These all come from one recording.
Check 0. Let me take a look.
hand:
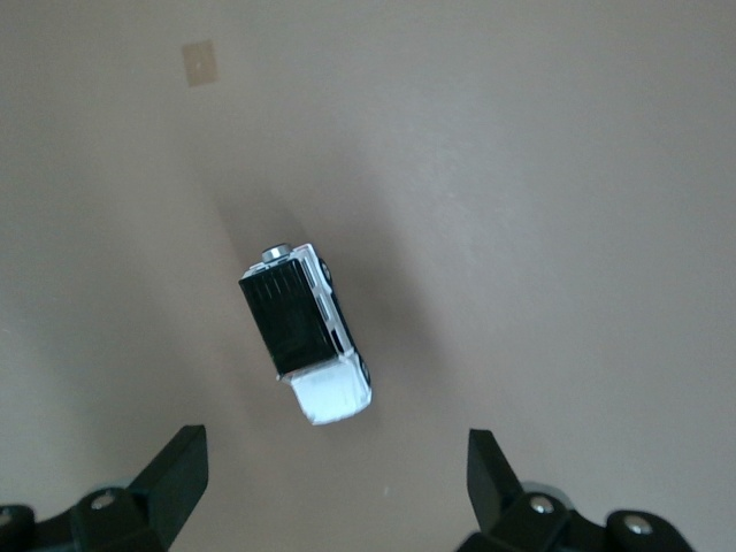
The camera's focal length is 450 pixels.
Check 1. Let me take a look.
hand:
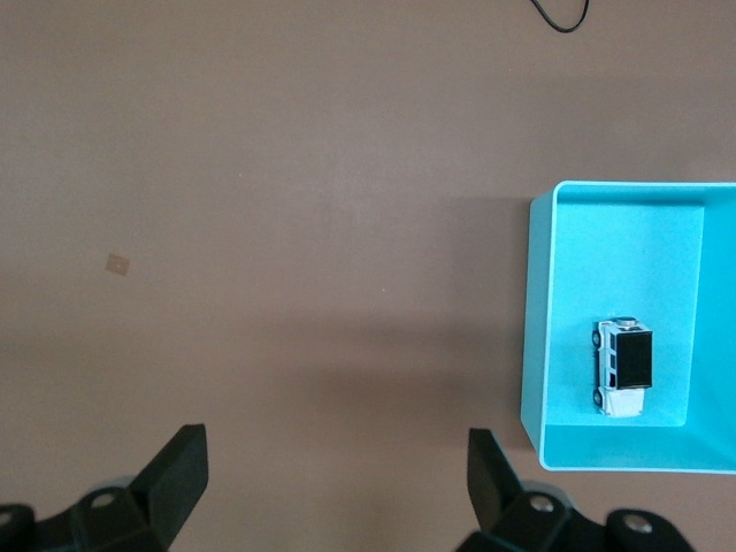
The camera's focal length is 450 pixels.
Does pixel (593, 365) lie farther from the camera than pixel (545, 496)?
Yes.
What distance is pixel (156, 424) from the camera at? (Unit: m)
0.605 metres.
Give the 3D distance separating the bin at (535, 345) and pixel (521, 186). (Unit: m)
0.200 metres.
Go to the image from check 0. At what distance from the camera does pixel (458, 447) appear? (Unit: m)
0.344 metres.
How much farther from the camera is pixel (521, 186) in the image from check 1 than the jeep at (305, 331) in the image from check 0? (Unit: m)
0.291 metres.
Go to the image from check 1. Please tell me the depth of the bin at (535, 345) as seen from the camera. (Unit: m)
0.530 metres.
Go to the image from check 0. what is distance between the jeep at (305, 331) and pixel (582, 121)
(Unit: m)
0.237 metres.
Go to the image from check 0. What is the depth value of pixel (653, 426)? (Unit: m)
0.333 metres.
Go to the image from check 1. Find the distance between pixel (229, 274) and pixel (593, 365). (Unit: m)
0.495 metres.
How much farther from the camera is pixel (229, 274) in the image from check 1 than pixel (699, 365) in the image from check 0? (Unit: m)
0.259 metres.
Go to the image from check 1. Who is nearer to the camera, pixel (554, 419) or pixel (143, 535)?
Pixel (143, 535).
